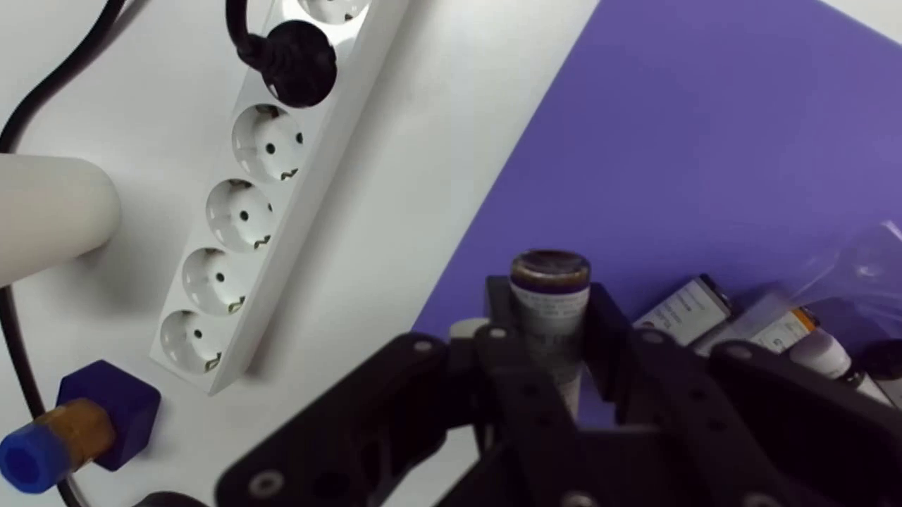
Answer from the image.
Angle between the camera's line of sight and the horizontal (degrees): 72
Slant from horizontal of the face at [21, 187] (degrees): 82
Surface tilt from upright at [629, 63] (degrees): 89
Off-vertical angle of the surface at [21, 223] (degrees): 9
